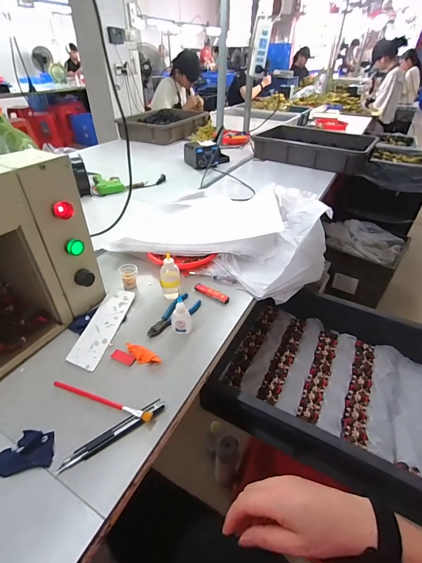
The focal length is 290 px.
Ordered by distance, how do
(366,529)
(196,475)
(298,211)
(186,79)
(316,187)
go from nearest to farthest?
(366,529)
(298,211)
(196,475)
(316,187)
(186,79)

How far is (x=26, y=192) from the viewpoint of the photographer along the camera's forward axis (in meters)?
0.39

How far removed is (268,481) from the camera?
13.39 inches

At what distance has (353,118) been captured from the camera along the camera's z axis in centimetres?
237.6

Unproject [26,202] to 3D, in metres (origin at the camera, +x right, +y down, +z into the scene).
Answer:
(-0.254, -0.108, 0.397)

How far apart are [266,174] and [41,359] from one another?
1.20 m

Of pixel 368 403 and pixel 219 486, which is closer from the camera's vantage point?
pixel 368 403

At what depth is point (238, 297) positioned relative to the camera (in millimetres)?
602

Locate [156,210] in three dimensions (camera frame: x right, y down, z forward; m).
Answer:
(-0.170, -0.221, 0.895)

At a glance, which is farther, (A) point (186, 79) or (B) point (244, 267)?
(A) point (186, 79)

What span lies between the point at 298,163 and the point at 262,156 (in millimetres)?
170

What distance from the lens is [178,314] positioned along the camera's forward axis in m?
0.50

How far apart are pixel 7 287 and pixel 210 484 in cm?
82.7

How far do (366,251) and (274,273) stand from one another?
1212mm

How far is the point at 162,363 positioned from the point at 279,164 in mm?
1168

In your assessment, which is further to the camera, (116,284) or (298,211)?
(298,211)

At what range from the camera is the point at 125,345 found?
49.3 cm

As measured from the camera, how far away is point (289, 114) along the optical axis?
6.512ft

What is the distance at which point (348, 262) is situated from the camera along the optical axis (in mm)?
1584

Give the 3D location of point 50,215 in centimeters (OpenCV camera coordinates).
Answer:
(-24.1, -9.8, 43.3)

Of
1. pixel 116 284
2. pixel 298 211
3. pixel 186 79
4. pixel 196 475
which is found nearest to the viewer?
pixel 116 284

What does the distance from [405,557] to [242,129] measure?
1832 mm

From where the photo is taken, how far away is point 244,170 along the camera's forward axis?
141.4 cm
